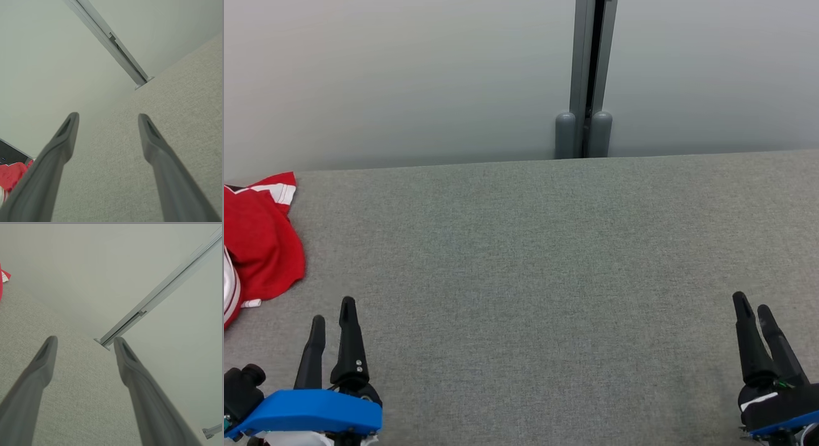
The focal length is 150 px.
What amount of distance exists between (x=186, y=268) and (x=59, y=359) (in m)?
0.63

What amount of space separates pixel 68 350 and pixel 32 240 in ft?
1.71

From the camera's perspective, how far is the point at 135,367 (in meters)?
0.08

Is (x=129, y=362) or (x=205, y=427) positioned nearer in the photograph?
(x=129, y=362)

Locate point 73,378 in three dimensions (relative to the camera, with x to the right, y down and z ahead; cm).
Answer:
(-7.0, 8.0, 27.6)

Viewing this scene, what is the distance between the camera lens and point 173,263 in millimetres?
631

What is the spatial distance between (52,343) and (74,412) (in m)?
0.18

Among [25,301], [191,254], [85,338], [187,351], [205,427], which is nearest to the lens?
[25,301]

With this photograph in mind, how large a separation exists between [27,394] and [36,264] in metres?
0.69

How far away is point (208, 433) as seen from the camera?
4.016ft

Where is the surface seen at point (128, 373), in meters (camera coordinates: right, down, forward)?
(0.009, 0.020, 0.081)

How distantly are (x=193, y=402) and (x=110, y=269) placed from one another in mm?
1002

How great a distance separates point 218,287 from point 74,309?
2.082 feet

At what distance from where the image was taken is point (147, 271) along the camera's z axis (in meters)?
0.64

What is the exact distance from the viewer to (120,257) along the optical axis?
1.985 feet

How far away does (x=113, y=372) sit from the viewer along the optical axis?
1.311ft

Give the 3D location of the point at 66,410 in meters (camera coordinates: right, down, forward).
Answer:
(-0.067, 0.114, 0.224)

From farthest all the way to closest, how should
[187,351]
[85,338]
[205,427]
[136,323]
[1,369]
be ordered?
[205,427]
[187,351]
[136,323]
[85,338]
[1,369]

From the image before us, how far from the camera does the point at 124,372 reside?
0.275 ft

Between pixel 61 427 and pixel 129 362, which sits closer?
pixel 129 362

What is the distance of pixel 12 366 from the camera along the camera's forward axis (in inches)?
8.04

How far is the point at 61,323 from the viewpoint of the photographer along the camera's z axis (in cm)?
38.6

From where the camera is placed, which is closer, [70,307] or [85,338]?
[85,338]
